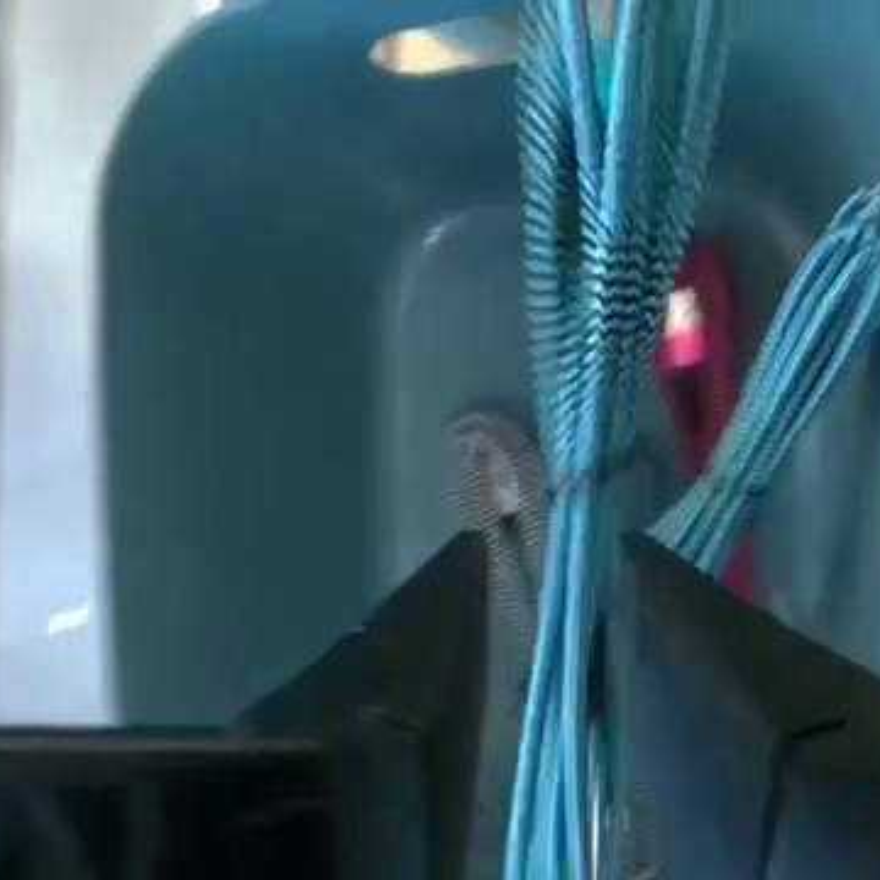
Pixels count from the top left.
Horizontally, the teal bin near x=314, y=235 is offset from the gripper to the left.
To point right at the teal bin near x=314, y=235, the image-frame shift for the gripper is up.
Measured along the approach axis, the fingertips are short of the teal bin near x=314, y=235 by 157mm.
